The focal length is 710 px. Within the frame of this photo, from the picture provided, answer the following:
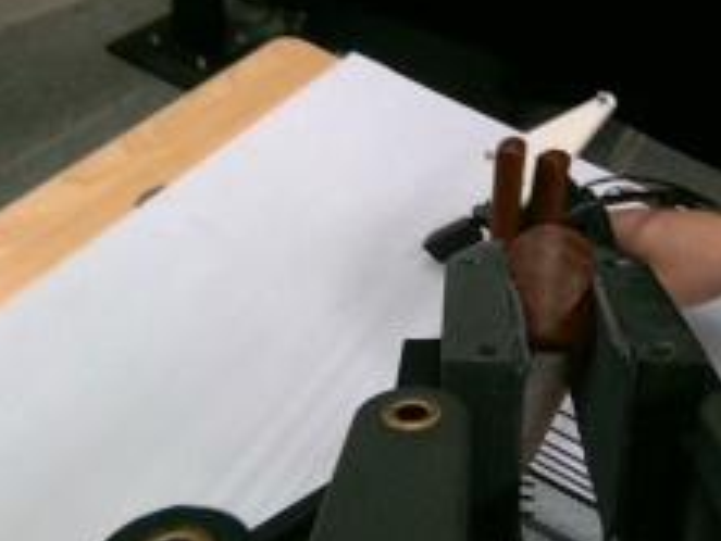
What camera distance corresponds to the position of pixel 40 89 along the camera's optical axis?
1.701 metres

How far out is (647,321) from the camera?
3.20 inches

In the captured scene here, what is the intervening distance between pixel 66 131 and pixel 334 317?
1318 mm

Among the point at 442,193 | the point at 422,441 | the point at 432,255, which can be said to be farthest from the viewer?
the point at 442,193

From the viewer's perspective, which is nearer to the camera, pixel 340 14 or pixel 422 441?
pixel 422 441

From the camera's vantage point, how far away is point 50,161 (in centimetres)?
154.7

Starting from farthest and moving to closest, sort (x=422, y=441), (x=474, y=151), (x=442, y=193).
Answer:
(x=474, y=151)
(x=442, y=193)
(x=422, y=441)

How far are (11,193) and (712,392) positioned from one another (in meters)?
1.580

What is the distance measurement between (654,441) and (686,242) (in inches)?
14.66

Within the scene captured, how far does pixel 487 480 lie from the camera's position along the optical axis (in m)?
0.079

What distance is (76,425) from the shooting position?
0.418 metres

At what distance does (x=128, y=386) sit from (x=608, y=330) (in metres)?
0.391

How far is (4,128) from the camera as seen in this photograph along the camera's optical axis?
1607 mm

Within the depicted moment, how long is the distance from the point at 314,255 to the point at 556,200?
0.841 ft

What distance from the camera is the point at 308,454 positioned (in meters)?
0.414

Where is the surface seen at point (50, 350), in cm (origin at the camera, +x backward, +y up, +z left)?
(-44.8, -4.7, 17.7)

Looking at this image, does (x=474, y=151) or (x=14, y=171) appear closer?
(x=474, y=151)

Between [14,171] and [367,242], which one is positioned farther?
[14,171]

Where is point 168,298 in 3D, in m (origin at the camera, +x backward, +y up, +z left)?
(-0.478, -0.018, 0.120)

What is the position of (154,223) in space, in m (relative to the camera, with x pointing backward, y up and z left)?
(-0.518, 0.033, 0.138)

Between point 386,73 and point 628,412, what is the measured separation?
62.1cm

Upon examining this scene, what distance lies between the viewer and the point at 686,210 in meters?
0.427

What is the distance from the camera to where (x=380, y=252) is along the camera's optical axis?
0.517m
